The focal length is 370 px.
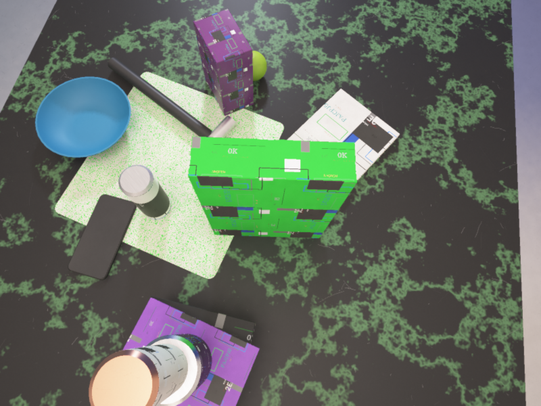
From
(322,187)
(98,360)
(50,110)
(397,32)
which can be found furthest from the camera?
(397,32)

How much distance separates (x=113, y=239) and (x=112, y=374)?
0.413 meters

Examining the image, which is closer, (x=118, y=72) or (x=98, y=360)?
(x=98, y=360)

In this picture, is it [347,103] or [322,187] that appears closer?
[322,187]

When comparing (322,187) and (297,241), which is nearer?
(322,187)

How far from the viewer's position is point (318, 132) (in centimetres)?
73.4

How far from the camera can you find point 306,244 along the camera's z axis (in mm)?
674

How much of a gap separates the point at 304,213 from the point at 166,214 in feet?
0.910

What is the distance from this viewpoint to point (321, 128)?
2.416 feet

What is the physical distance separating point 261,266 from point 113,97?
0.452m

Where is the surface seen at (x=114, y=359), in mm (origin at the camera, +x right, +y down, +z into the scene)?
(-121, 122, 284)

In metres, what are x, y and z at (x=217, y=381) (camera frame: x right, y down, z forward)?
(-0.073, 0.244, 0.502)

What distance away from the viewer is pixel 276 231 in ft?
2.098

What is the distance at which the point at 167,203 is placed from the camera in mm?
655

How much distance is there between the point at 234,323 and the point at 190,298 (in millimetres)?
129

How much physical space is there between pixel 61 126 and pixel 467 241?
32.13 inches

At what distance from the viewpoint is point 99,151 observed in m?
0.675

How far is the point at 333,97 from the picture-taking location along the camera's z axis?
0.761 metres

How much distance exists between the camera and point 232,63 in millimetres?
622

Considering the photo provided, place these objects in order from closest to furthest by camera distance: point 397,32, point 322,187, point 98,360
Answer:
point 322,187 < point 98,360 < point 397,32

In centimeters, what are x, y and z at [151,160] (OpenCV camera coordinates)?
(-23.3, -8.3, 71.7)

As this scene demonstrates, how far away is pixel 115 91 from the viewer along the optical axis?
2.396ft

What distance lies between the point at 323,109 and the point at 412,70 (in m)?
0.237
